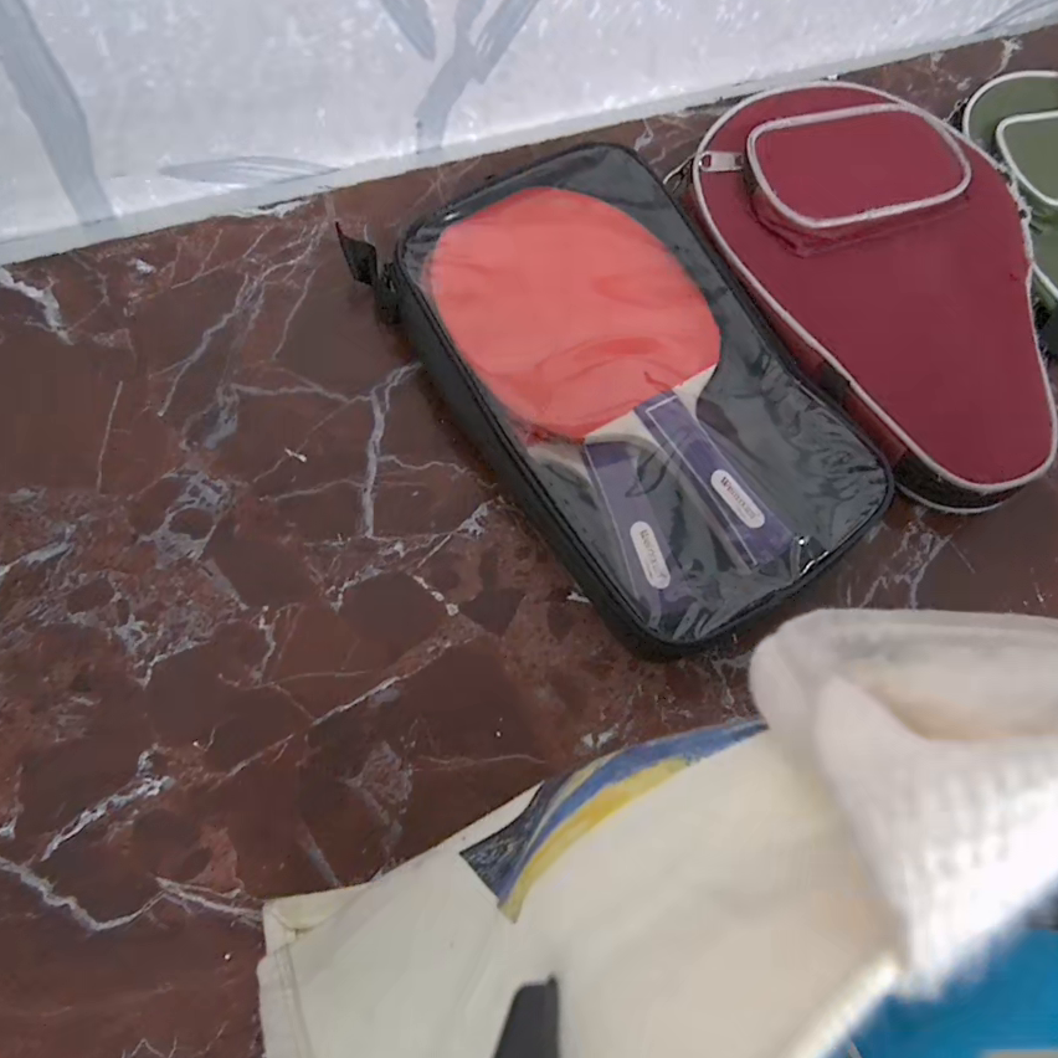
Scanning the photo from its right edge to its left, does the centre come before or after the black case @ x=825, y=482?

after

If the camera had to face away from the maroon cover @ x=858, y=207, which way would it rotate, right or left?

left

